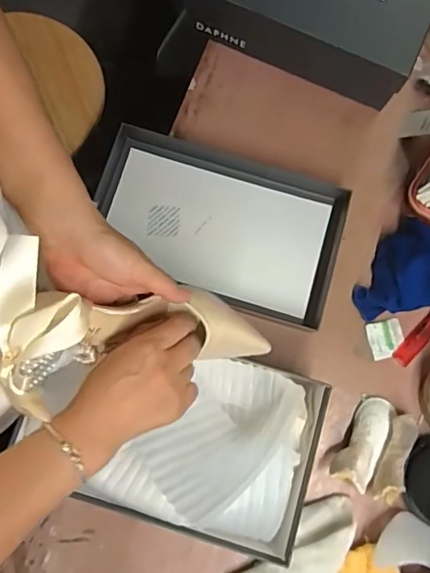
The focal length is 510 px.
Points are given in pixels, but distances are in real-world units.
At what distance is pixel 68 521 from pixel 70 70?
2.080ft

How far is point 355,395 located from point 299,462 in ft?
0.40

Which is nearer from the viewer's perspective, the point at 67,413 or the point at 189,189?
the point at 67,413

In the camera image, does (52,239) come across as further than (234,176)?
No

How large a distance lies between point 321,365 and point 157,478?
0.25 meters

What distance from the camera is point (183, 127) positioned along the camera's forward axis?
0.67m

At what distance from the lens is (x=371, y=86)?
0.63 meters

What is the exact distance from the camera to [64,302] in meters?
0.35

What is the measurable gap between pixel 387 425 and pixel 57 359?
0.39 metres

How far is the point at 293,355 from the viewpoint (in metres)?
0.63

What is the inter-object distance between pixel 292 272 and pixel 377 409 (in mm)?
187

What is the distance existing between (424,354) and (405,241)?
139 mm

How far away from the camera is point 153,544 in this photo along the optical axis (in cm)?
59.3

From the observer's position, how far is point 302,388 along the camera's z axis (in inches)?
22.65

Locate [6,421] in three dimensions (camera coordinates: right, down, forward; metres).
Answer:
(-0.187, 0.117, 0.468)

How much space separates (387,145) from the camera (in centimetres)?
68.2

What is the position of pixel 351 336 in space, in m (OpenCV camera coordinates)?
(0.166, 0.056, 0.631)

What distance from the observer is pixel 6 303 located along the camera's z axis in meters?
0.35

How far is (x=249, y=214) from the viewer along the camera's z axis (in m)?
0.66

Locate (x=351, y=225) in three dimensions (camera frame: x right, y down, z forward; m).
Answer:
(0.177, -0.083, 0.657)
